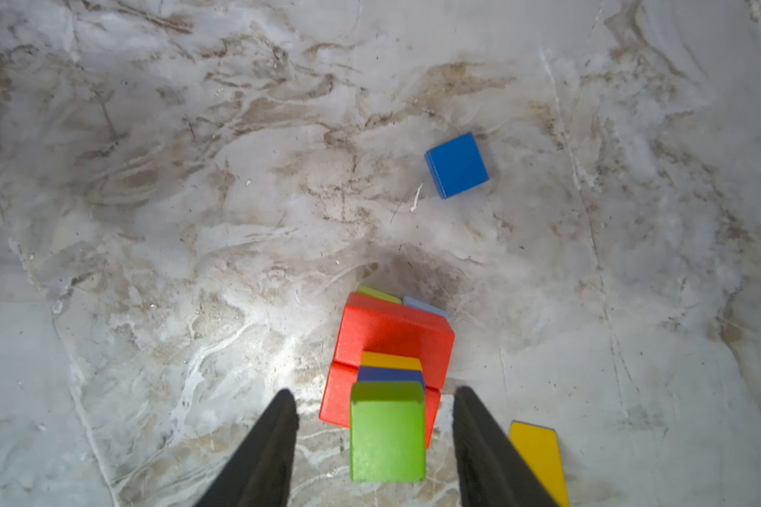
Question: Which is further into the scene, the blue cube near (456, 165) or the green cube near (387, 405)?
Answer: The blue cube.

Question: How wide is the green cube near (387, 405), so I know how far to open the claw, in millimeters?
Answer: 27 millimeters.

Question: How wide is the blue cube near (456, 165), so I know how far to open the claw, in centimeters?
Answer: 3.1 centimeters.

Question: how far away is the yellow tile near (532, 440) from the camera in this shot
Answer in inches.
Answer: 8.3 inches.

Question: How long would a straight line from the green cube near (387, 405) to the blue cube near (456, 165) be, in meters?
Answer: 0.130 meters.

